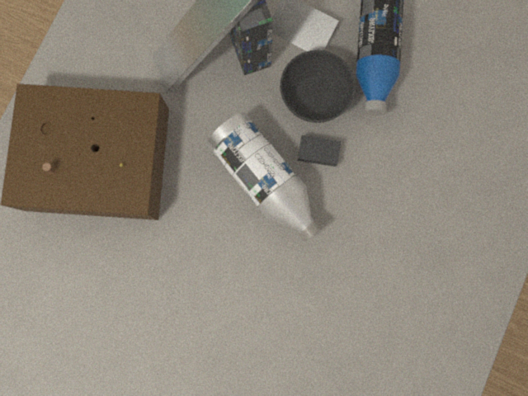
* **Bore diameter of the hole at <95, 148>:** 1.2cm
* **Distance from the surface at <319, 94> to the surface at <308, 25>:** 10.4cm
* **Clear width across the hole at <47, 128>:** 1.8cm
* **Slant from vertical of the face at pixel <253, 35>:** 0 degrees
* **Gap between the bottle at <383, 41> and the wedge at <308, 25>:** 3.0cm
